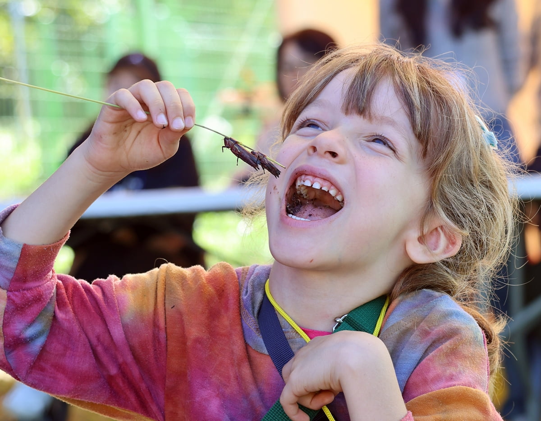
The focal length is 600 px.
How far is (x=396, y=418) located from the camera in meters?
1.14

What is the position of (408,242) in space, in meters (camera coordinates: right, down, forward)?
(0.34, 0.08, 1.50)

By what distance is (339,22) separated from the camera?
6.67 m

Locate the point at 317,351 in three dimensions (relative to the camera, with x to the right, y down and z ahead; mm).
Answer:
(97, 290, 1240)

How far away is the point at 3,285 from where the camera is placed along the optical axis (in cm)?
127

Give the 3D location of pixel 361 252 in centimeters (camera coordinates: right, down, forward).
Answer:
(21, 10, 140)

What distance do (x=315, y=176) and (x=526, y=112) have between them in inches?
185

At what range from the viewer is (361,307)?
1.44m

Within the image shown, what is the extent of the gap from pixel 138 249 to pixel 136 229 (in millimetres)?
127

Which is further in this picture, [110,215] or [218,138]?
[218,138]

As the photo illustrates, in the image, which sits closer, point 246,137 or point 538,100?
point 538,100

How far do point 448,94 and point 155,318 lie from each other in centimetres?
92

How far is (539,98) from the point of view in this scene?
5.10 meters

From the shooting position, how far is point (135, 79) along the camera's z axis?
3.81 m

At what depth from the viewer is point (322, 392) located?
49.4 inches

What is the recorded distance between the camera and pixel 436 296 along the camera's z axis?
1438 millimetres

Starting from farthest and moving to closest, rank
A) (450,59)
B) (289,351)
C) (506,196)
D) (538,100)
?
(538,100) > (450,59) > (506,196) > (289,351)

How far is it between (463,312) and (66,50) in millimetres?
6450

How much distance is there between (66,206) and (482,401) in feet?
3.17

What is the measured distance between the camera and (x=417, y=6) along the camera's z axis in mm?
4008

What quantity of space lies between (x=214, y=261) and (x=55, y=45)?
3.54 metres

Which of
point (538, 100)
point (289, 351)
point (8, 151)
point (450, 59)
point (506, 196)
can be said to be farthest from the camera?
point (8, 151)

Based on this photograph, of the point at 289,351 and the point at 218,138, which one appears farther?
the point at 218,138
